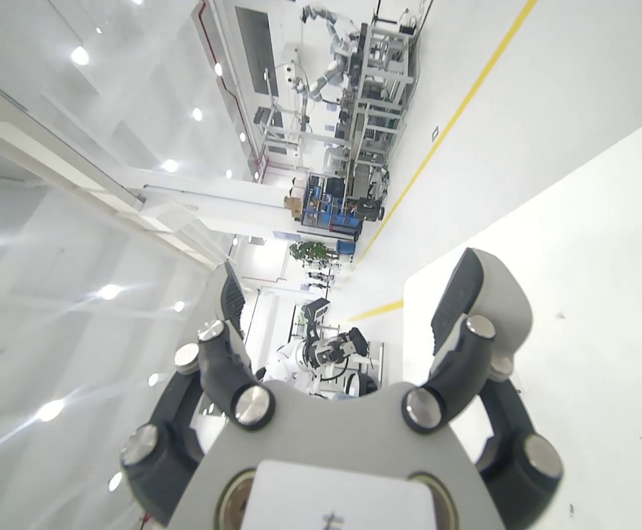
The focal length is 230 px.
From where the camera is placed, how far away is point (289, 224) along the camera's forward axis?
5573 millimetres

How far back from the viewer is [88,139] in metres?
3.207

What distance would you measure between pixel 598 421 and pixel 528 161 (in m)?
1.371

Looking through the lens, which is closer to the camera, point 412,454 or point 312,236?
point 412,454

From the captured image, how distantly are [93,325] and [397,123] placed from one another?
19.685 ft

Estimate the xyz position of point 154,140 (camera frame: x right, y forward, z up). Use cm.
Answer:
(-333.4, 399.8, 192.1)

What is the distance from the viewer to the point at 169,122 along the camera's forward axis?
418.5 cm

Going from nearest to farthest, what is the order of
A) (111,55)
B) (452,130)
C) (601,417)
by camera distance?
(601,417)
(452,130)
(111,55)

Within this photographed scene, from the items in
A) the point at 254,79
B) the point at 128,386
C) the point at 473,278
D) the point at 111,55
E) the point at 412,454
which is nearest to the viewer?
the point at 412,454

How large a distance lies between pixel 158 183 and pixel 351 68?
4.048 metres

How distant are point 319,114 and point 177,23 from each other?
261.5 centimetres

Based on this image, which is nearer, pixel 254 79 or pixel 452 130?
pixel 452 130

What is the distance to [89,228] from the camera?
11.939 feet

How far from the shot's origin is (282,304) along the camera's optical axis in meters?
7.055

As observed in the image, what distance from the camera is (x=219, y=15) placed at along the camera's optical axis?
14.591 ft

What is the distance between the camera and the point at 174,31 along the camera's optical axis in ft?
12.072

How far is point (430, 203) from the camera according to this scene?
2.235m

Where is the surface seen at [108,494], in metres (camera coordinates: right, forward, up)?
(-3.881, 3.657, -4.120)

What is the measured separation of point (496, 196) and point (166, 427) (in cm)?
170.1

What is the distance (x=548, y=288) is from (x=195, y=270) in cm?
699.8

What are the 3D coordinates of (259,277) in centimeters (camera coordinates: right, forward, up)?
(-266.9, 730.8, -96.9)

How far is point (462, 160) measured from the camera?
1811 millimetres

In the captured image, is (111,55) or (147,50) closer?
(111,55)
